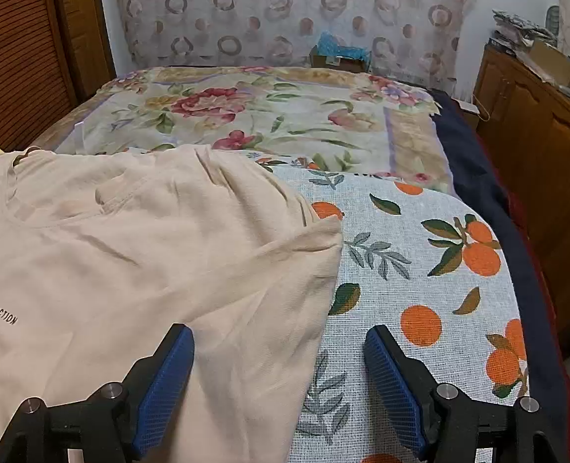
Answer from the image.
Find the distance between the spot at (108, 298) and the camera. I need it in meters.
0.127
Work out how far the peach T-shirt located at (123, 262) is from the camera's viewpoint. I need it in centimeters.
14.1
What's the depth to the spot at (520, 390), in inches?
3.9
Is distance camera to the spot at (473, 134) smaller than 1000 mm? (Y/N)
Y
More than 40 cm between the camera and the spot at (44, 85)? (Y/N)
Y
